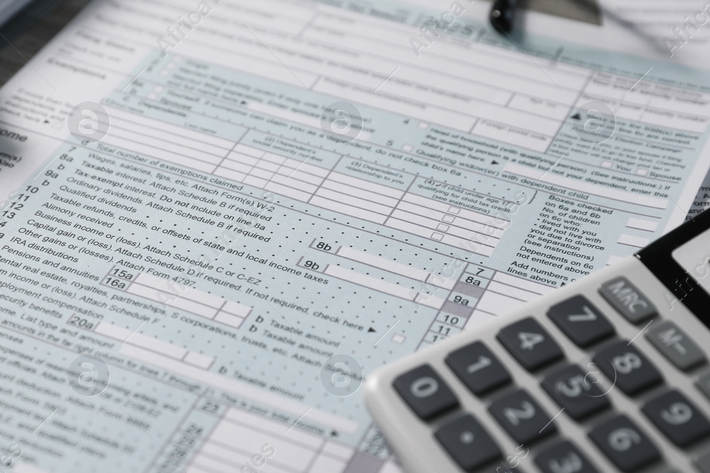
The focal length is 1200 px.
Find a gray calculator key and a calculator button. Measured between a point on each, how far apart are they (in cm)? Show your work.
Gray calculator key: pixel (581, 321), depth ≈ 24.1 cm
Calculator button: pixel (522, 417), depth ≈ 22.9 cm
Gap across the image ≈ 2.3 cm
Depth gap = 24.1 - 22.9 = 1.2 cm
Total distance = √(gap across the image² + depth gap²) = √(2.3² + 1.2²) = 2.6 cm
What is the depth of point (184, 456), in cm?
23.8
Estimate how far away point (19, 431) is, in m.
0.241
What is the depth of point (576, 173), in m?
0.293
